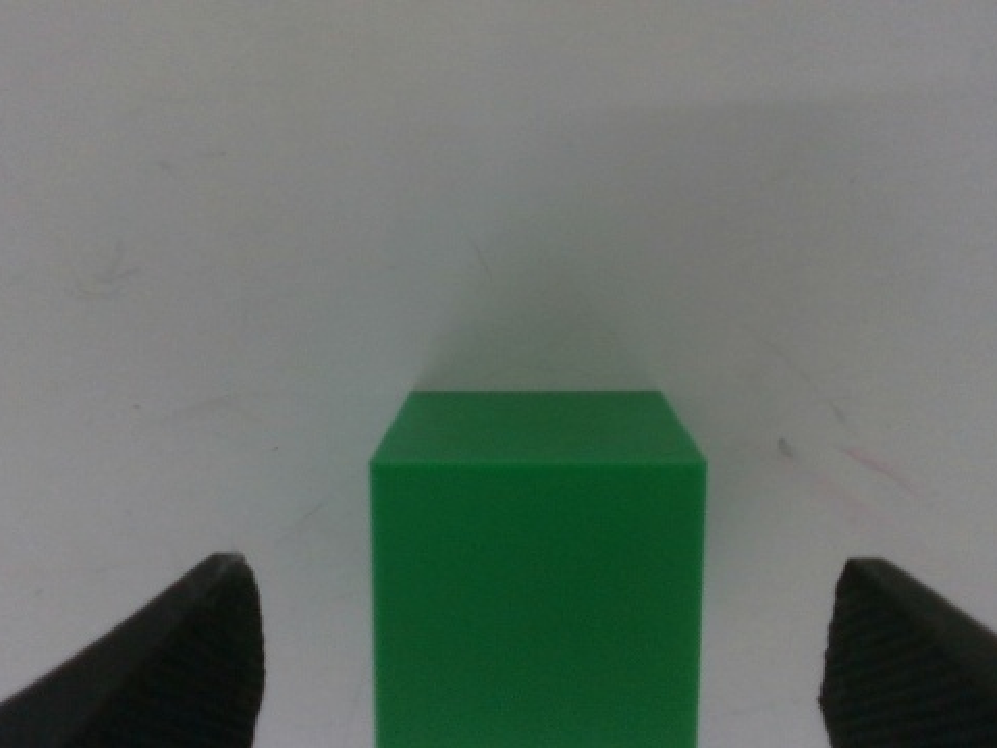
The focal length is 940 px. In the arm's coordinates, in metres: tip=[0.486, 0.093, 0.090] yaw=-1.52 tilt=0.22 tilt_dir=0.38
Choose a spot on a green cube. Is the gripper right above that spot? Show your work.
Green cube: pixel (536, 562)
Where the gripper would land: (550, 559)
Gap right in the picture: about -0.002 m
Gap up in the picture: about -0.001 m
Picture right, in the arm's axes = (cos(yaw), sin(yaw)) = (cos(-1.52), sin(-1.52)) = (0.051, -0.999)
Picture up, in the arm's axes = (-sin(yaw), cos(yaw)) = (0.999, 0.051)
Move = gap right * picture right + gap up * picture up = -0.002 * (0.051, -0.999) + (-0.001) * (0.999, 0.051) = (-0.001, 0.002) m
Goal = tip + move = (0.486, 0.093) + (-0.001, 0.002) = (0.485, 0.095) m
Distance to move = sqrt((-0.001)^2 + 0.002^2) = 0.002 m
Lined up (within 0.02 m)? 0.002 < 0.02, so yes
